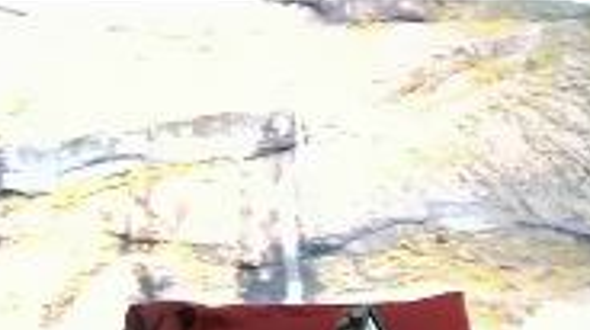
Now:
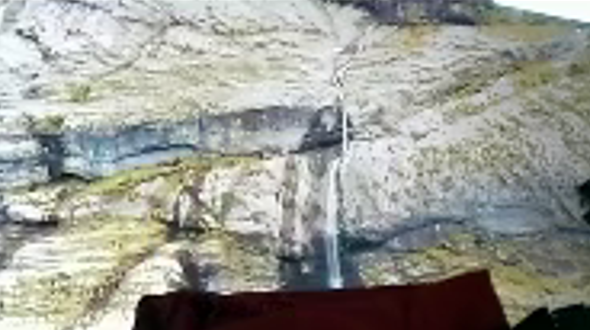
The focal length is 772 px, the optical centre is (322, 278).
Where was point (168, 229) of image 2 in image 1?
[120, 242]
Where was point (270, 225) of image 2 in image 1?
[227, 234]
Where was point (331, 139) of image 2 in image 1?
[286, 143]
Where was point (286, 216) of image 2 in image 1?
[243, 223]
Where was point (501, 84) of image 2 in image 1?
[457, 82]
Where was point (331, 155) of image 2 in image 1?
[287, 160]
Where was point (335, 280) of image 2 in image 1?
[294, 285]
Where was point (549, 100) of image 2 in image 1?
[506, 97]
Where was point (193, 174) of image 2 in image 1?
[144, 185]
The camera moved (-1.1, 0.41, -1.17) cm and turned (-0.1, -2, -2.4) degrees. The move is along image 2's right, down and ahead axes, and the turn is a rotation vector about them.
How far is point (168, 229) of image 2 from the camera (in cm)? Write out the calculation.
Match in image 1: (120, 242)
Lens distortion: small
Without the rotation = (120, 242) rotated by (0.1, 2, 2.4) degrees = (150, 233)
Shift in x = 150 - 168 = -18 px
Pixels from centre = 150 - 322 = -172 px
Depth = (focal length * move right - pixels from centre * move ahead) / shift = (772 * (-1.1) - (-172) * (-1.17)) / (-18) = (-849.2 - 201.24) / (-18) = -1050.44 / (-18) = 58.4 cm
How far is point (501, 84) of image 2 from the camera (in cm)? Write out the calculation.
Match in image 1: (457, 82)
Lens distortion: small
Without the rotation = (457, 82) rotated by (0.1, 2, 2.4) degrees = (493, 86)
Shift in x = 493 - 501 = -8 px, too small to triangulate
Depth ≈ 78.3 cm
